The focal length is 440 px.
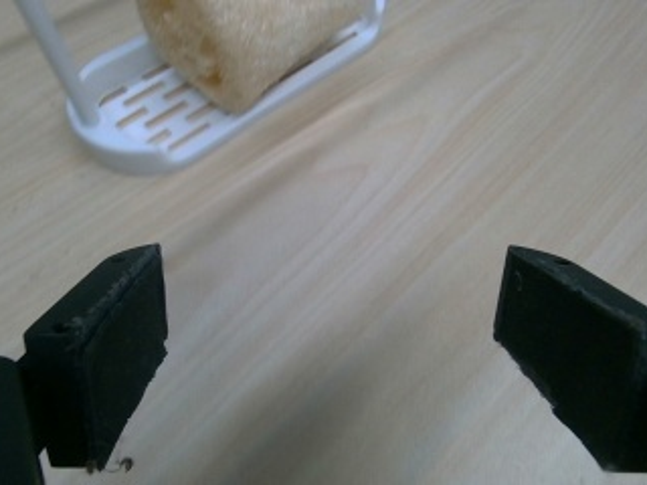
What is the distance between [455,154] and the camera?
19.6 centimetres

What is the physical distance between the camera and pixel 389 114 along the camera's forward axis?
8.07 inches

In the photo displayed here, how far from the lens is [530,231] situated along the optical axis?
0.180 m

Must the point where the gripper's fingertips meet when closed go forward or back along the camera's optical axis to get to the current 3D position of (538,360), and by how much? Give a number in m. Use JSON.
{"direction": "back", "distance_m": 0.028}

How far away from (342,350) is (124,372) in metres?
0.089

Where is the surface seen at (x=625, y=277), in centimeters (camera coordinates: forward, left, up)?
(17.3, -11.4, -1.3)

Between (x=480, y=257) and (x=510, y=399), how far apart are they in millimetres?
52

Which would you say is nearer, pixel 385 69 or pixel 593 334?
pixel 593 334

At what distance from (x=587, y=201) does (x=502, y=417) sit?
10.0 centimetres

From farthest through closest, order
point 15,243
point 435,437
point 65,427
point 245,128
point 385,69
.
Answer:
point 385,69 > point 245,128 > point 15,243 > point 435,437 > point 65,427

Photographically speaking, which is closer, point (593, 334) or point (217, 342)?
point (593, 334)

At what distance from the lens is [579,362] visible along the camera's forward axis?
0.253ft

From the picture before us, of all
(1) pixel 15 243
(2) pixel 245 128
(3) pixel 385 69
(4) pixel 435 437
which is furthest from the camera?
(3) pixel 385 69

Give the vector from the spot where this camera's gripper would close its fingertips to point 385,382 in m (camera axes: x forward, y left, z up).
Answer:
(0.034, -0.019, -0.039)

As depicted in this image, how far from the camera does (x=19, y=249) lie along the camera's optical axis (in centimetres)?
16.0

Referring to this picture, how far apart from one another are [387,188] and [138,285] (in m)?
0.126

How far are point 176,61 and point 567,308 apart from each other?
17.0cm

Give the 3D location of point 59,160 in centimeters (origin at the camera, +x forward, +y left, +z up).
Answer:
(18.1, 11.4, 3.5)

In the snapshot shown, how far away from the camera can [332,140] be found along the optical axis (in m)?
0.195

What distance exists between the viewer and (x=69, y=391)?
6.2 cm

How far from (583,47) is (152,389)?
0.262m

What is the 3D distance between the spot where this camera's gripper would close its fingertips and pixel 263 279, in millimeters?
54

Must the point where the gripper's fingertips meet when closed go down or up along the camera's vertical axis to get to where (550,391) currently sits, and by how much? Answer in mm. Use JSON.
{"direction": "down", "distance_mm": 20}

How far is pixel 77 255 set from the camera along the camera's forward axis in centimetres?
16.1

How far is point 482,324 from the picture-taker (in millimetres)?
160

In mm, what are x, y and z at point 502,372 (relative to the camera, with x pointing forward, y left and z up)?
(153, -60, -44)

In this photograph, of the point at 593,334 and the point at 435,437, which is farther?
the point at 435,437
